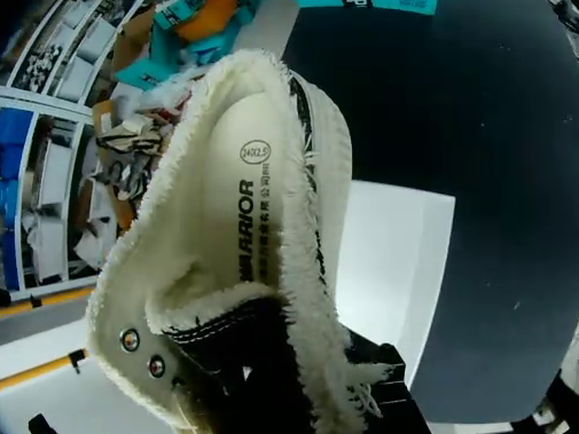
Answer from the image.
The range from the camera to the white shoebox at (396,266) is 31.2cm.
The distance between the lens and the spot at (328,70) is 36.1cm.
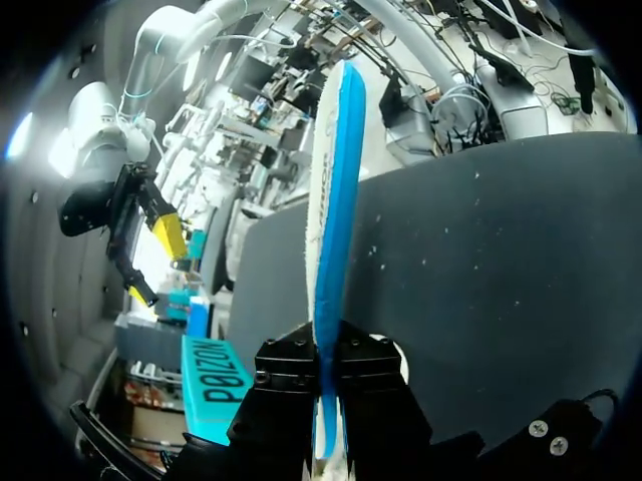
The range from the camera to the spot at (341,147) is 6.1cm.
The distance between the lens and the insole at (330,200) is 6.6cm.
